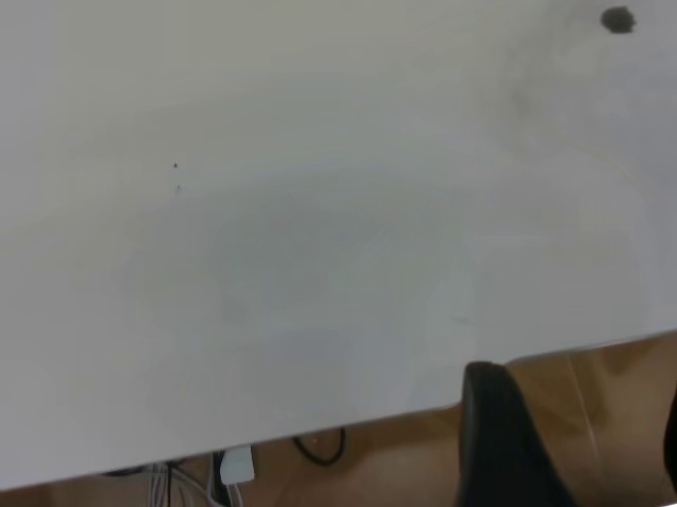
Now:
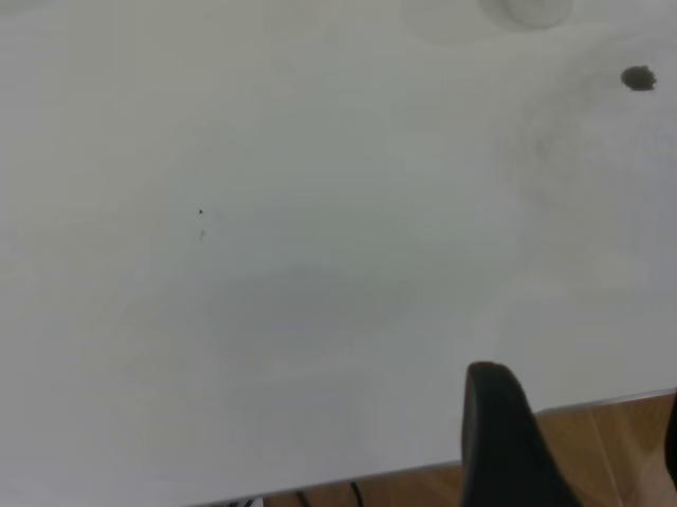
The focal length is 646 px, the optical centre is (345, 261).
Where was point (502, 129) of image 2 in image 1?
[483, 75]
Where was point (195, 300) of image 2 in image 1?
[180, 258]
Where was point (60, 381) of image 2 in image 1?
[51, 342]
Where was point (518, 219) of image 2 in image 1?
[498, 169]
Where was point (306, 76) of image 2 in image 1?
[281, 21]
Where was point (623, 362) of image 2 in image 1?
[596, 308]
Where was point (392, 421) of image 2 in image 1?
[378, 371]
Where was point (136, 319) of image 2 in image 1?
[122, 278]
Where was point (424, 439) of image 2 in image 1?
[408, 387]
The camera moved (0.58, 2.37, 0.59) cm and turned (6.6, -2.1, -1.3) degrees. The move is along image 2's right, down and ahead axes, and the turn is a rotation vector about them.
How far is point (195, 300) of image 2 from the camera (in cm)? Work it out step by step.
In image 1: (180, 258)
Lens distortion: small
Corrected for the turn = (180, 258) rotated by (-6.6, 2.1, 1.3) degrees = (203, 329)
Parallax in y = 329 - 300 = 29 px
Pixels from centre = 329 - 261 = 68 px
Depth = (focal length · move down - pixels from centre · move ahead) / parallax = (646 · 2.37 - 68 · 0.59) / 29 = (1531.02 - 40.12) / 29 = 1490.9 / 29 = 51.4 cm
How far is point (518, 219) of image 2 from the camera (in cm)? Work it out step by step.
In image 1: (498, 169)
Lens distortion: small
Corrected for the turn = (498, 169) rotated by (-6.6, 2.1, 1.3) degrees = (523, 247)
Parallax in y = 247 - 219 = 28 px
Pixels from centre = 247 - 261 = -14 px
Depth = (focal length · move down - pixels from centre · move ahead) / parallax = (646 · 2.37 - (-14) · 0.59) / 28 = (1531.02 - (-8.26)) / 28 = 1539.28 / 28 = 55.0 cm
